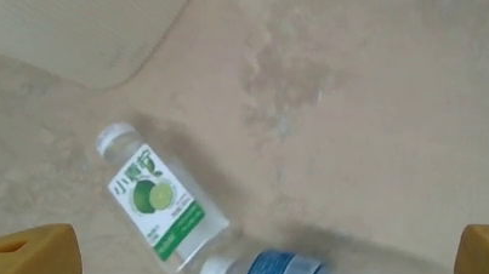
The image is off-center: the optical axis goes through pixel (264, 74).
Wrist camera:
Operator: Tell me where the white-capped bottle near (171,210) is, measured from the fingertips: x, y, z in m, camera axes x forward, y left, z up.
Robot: (0.300, 0.077, -0.078)
